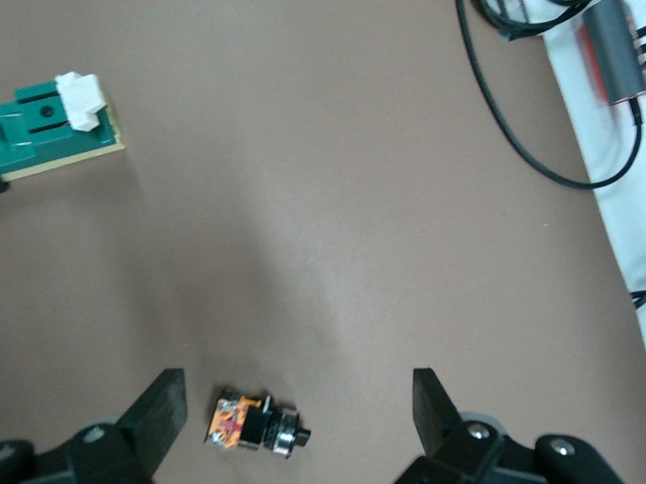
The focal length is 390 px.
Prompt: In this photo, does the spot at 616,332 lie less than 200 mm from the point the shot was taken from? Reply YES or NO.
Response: NO.

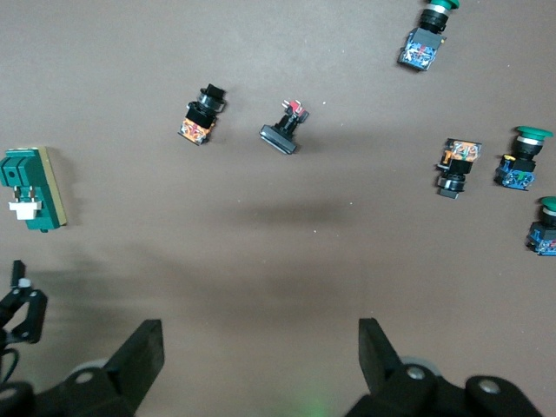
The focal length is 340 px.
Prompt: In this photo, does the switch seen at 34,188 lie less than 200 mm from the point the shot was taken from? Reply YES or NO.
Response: NO.

